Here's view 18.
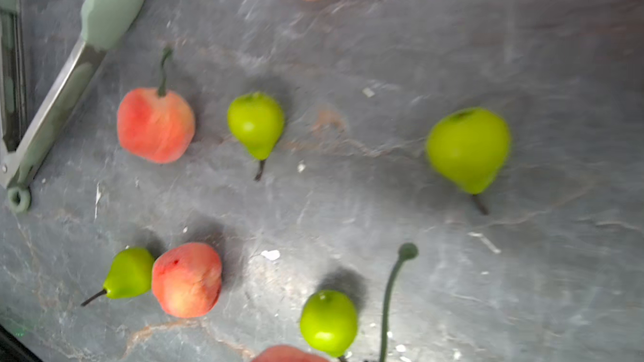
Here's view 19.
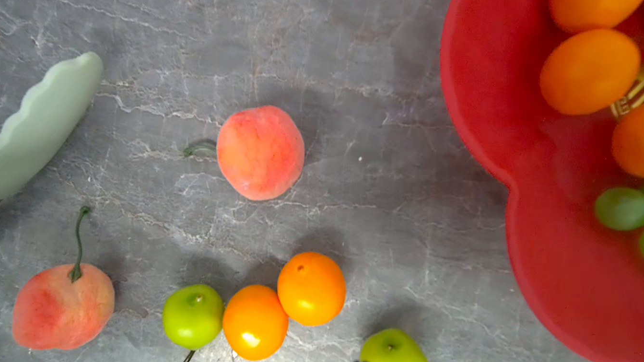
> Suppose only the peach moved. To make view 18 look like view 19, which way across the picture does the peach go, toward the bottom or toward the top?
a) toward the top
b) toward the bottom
a
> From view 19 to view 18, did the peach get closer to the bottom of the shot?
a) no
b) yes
b
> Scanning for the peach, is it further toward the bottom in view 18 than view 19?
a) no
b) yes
b
